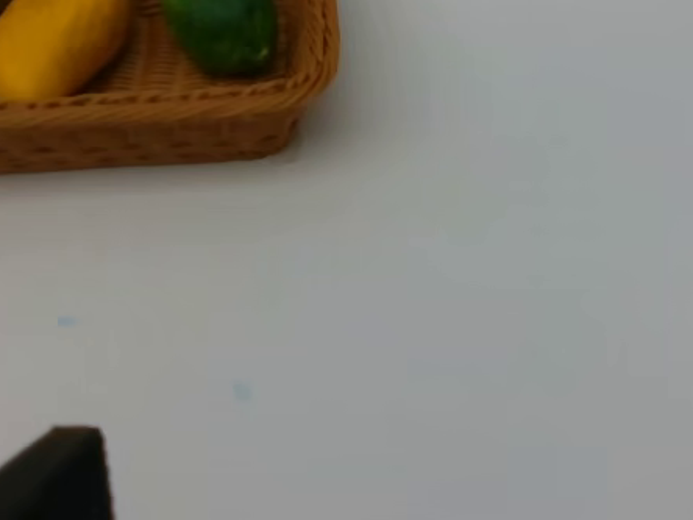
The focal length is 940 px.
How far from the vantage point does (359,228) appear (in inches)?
20.08

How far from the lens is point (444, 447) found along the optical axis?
16.36 inches

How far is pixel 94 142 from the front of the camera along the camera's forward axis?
0.525 metres

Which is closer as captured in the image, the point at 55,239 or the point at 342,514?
the point at 342,514

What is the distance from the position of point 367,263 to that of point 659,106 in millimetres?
215

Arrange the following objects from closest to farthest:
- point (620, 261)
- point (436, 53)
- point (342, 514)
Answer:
1. point (342, 514)
2. point (620, 261)
3. point (436, 53)

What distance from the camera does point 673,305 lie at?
0.460 metres

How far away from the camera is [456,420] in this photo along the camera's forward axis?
424 millimetres

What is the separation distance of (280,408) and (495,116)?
237mm

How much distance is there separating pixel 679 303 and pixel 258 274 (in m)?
0.214

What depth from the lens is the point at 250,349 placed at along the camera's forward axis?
18.10 inches

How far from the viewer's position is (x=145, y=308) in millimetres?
482

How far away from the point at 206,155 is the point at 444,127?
14.1cm

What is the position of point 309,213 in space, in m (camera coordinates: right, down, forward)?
(-0.020, -0.026, 0.520)

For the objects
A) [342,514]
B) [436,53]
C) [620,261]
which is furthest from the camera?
[436,53]

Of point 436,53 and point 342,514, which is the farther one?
point 436,53

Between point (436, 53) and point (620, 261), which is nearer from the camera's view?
point (620, 261)

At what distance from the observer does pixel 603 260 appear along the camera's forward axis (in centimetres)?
48.3

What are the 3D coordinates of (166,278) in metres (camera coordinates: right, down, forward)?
(-0.093, 0.009, 0.494)

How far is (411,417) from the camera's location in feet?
1.400

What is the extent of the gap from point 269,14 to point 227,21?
1.14 inches

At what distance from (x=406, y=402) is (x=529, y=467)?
63mm

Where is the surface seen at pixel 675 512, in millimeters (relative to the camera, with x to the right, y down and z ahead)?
(136, 104, 387)
